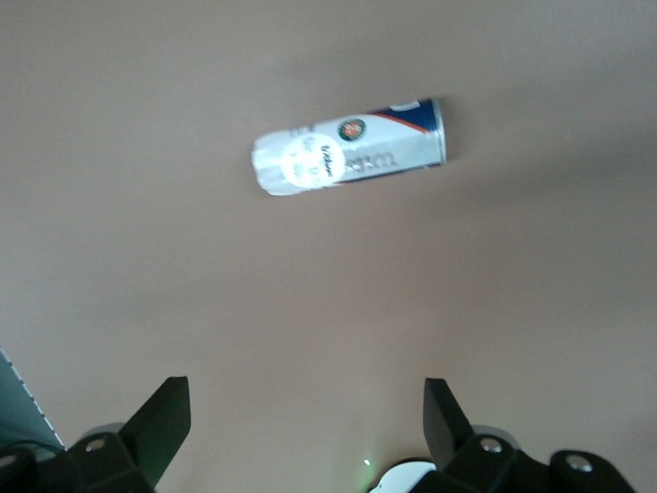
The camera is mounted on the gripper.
i need the depth for the can at 348,160
Answer:
Approx. 0.429m.
Give me the range from the camera to the spot at pixel 224,107.
Answer:
Approx. 0.497m.
Report the depth value at the spot at pixel 175,48.
Answer:
Approx. 0.479m.
Please tell me the depth of the spot at pixel 447,421 as seen from the camera.
Answer:
Approx. 0.120m.
what is distance of the spot at pixel 449,466 to the camera
Answer:
Approx. 0.093m.
Need depth of the spot at pixel 44,111 from the camera.
Answer:
Approx. 0.529m.
please estimate depth for the spot at pixel 318,77
Answer:
Approx. 0.471m.
Distance of the spot at pixel 33,124 from the lens?
Answer:
Approx. 0.538m.
